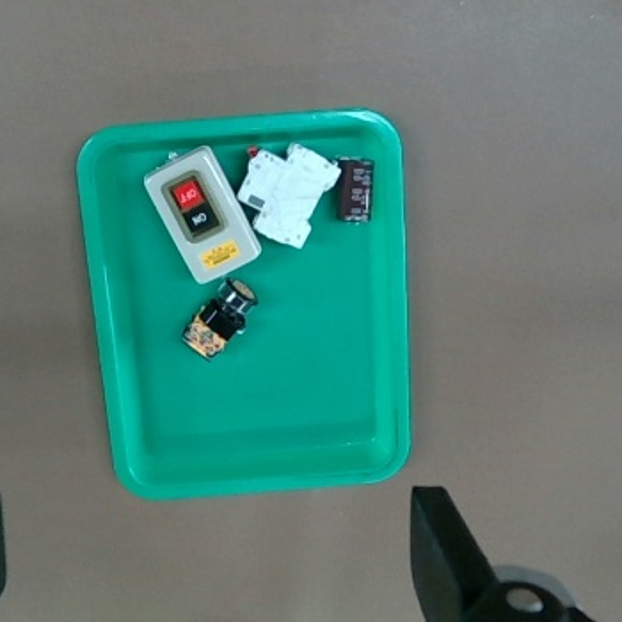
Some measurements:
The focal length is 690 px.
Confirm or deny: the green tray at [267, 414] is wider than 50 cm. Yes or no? No.
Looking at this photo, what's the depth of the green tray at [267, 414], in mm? 633 mm.
